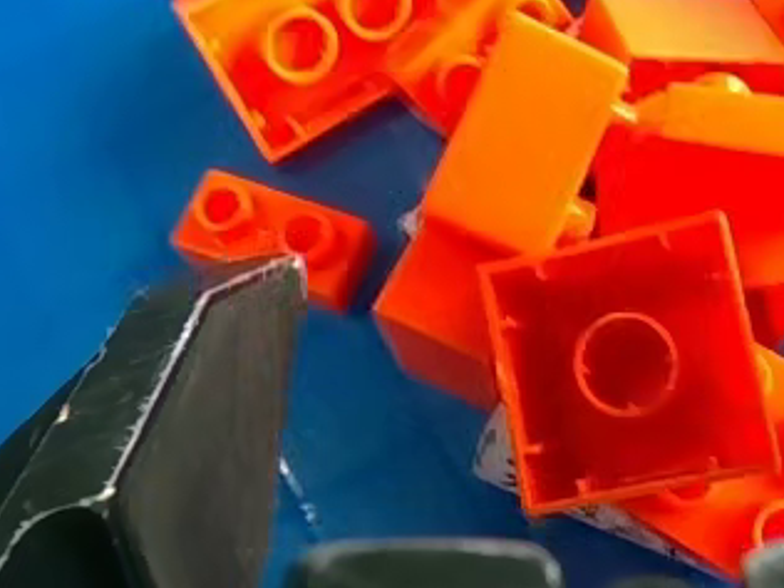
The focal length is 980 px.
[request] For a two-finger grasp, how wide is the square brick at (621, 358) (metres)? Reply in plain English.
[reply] Width-wise, the square brick at (621, 358) comes in at 0.033 m.
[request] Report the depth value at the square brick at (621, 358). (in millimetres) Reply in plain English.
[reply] The square brick at (621, 358) appears at a camera distance of 127 mm.
